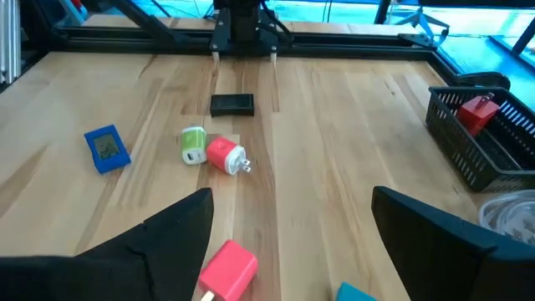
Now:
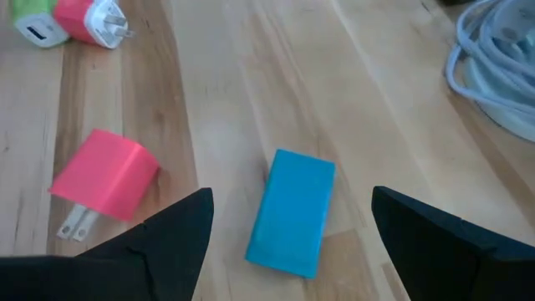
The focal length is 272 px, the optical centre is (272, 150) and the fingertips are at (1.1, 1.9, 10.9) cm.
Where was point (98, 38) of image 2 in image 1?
[228, 168]
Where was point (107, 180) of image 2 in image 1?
[234, 279]
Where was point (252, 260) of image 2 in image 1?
out of view
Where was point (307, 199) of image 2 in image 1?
out of view
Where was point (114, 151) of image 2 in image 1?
[239, 258]
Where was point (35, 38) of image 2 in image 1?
[187, 159]
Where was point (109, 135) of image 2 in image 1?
[237, 246]
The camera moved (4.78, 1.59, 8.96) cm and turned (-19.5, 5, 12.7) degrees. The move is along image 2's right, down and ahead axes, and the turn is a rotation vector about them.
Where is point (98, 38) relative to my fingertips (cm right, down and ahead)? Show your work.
In image 1: (228, 168)
Lens distortion: small
With the camera's turn undone = (228, 168) rotated by (19.5, -5, -12.7) degrees = (196, 86)
Shift in x = 196 - 98 = 98 px
Pixels from centre = 196 - 272 = -76 px
Depth = (focal length · move right - pixels from centre · move ahead) / shift = (272 · 4.78 - (-76) · 8.96) / 98 = (1300.16 - (-680.96)) / 98 = 1981.12 / 98 = 20.2 cm
Right of the camera ≈ -13.2 cm
Down from the camera ≈ -8.5 cm
Offset = (right, down, depth) - fingertips = (-13.2, -8.5, 20.2) - (1.1, 1.9, 10.9) = (-14.3, -10.4, 9.3) cm
Between the fingers? no
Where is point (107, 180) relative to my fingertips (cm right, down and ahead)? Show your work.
In image 1: (234, 279)
Lens distortion: small
With the camera's turn undone = (234, 279) rotated by (19.5, -5, -12.7) degrees = (232, 186)
Shift in x = 232 - 107 = 125 px
Pixels from centre = 232 - 272 = -40 px
Depth = (focal length · move right - pixels from centre · move ahead) / shift = (272 · 4.78 - (-40) · 8.96) / 125 = (1300.16 - (-358.4)) / 125 = 1658.56 / 125 = 13.3 cm
Right of the camera = (x - centre x) · depth / focal length = (107 - 272) · 13.3 / 272 = -8.1 cm
Down from the camera = (y - centre y) · depth / focal length = (180 - 150) · 13.3 / 272 = 1.5 cm
Offset = (right, down, depth) - fingertips = (-8.1, 1.5, 13.3) - (1.1, 1.9, 10.9) = (-9.2, -0.4, 2.4) cm
Between the fingers? no
